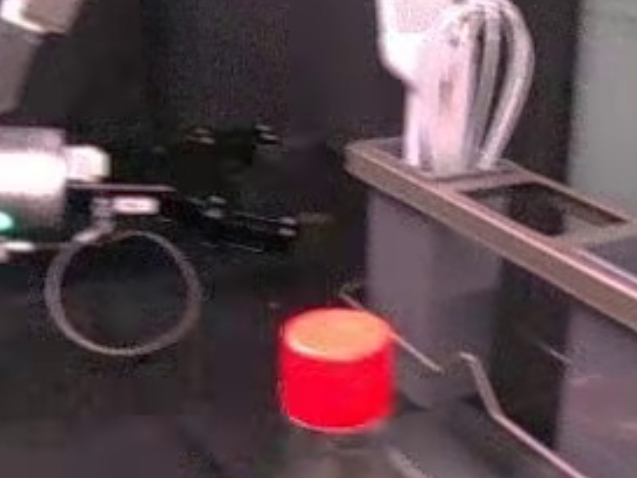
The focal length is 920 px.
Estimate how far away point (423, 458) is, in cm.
48.0
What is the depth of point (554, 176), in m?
1.132
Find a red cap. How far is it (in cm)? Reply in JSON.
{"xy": [332, 350], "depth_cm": 23.8}
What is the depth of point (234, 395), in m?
0.537
